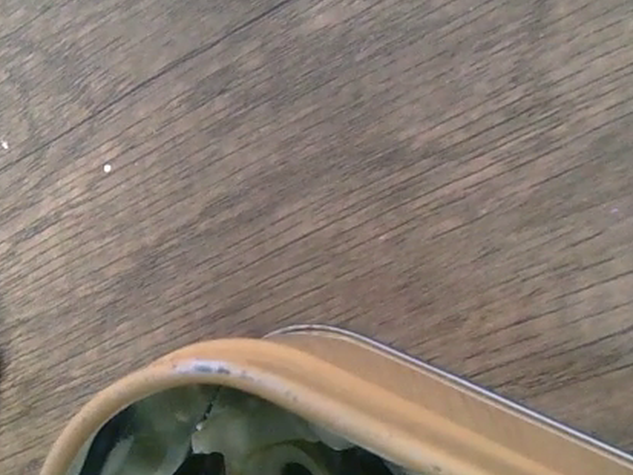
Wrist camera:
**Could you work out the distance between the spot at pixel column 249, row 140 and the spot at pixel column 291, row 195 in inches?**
roughly 0.6 inches

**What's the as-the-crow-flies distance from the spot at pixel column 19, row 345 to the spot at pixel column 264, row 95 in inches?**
roughly 2.9 inches

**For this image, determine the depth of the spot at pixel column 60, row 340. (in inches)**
roughly 4.7 inches

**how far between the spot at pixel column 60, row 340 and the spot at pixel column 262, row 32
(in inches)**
roughly 2.9 inches

